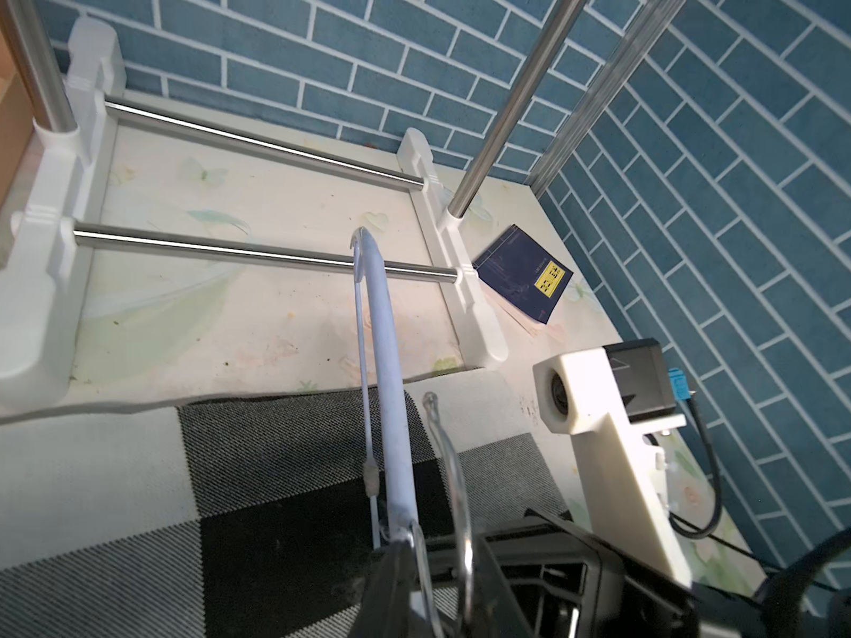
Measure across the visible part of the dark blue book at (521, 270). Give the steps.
Real size ≈ 13.1 cm
Opposite edges: (489, 245), (558, 300)
Apparent size = sqrt((558 - 489)^2 + (300 - 245)^2) = 88 px
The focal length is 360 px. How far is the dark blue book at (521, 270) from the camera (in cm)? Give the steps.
Depth = focal length * real size / apparent size = 360 * 13.1 / 88 = 53.6 cm
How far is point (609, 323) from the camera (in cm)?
61.6
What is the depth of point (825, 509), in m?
0.452
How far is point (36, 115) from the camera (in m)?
0.260
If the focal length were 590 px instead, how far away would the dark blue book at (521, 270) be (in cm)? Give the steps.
Depth = focal length * real size / apparent size = 590 * 13.1 / 88 = 87.8 cm
